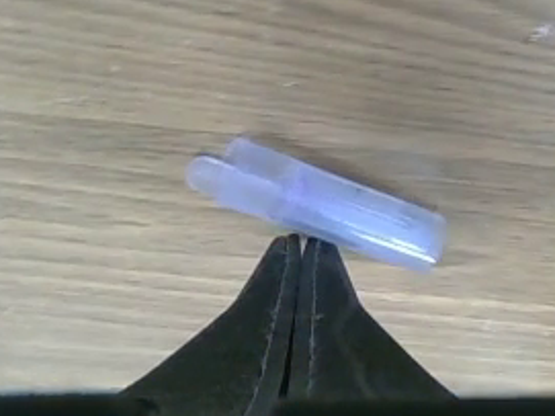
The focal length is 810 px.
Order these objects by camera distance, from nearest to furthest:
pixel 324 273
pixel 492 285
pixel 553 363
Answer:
1. pixel 324 273
2. pixel 492 285
3. pixel 553 363

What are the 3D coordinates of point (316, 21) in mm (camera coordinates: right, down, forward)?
(5, -26, 109)

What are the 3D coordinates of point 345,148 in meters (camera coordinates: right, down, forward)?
(0.011, -0.010, 0.132)

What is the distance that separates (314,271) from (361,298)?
0.160 ft

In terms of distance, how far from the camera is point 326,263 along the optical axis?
0.429 ft

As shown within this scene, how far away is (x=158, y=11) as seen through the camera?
4.38 inches

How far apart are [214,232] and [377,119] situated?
4.8 centimetres

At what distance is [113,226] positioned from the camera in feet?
0.53

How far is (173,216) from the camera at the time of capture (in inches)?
6.13

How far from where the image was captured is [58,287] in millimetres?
188

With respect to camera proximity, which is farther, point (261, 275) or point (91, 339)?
point (91, 339)

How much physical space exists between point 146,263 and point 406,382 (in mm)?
98

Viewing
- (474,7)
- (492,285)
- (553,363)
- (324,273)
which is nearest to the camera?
(474,7)

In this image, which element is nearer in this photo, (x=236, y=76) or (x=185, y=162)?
(x=236, y=76)

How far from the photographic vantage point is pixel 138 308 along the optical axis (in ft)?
0.63

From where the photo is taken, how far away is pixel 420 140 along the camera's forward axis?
0.13 meters

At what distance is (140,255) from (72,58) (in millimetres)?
59

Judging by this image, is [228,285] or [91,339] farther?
[91,339]

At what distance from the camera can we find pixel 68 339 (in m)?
0.21

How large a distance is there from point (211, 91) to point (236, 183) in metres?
0.02

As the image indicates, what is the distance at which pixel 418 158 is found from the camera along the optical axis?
0.13 m

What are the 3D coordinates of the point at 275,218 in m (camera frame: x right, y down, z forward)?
(0.000, 0.002, 0.142)
